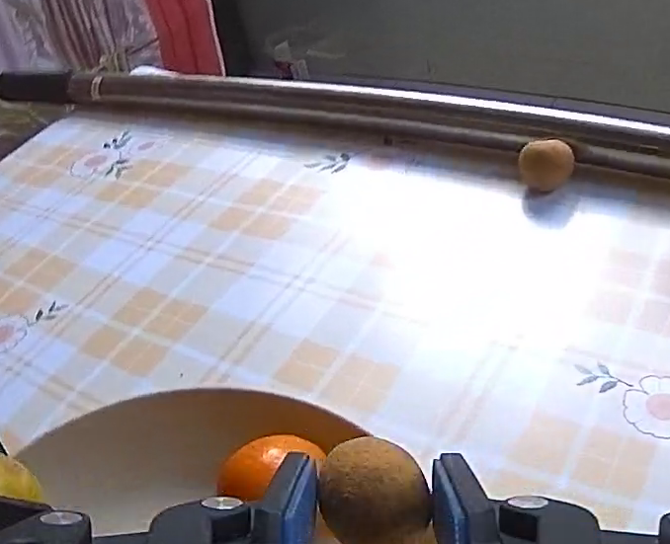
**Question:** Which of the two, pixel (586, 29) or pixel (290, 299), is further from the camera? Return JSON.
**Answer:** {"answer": "pixel (586, 29)"}

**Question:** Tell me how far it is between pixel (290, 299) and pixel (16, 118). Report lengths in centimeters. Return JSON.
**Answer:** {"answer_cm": 68.5}

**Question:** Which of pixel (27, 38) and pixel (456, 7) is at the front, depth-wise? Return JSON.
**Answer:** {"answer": "pixel (27, 38)"}

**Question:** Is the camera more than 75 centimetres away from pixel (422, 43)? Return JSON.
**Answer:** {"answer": true}

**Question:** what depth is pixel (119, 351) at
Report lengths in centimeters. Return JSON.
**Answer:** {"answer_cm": 35.6}

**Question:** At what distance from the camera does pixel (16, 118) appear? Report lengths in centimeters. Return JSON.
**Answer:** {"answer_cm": 88.2}

